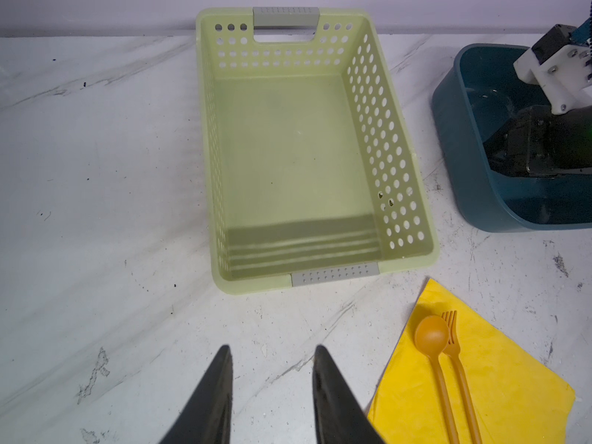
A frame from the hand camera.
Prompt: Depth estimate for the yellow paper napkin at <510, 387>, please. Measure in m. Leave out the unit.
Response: 0.307

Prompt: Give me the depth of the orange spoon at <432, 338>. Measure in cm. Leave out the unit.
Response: 29.4

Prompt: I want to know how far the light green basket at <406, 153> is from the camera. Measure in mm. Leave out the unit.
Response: 271

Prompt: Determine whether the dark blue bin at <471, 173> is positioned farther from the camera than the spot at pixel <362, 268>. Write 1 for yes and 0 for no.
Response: 1

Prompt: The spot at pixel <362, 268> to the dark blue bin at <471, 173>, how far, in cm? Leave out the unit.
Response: 20.9

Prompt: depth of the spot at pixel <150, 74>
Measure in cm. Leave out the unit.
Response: 32.7

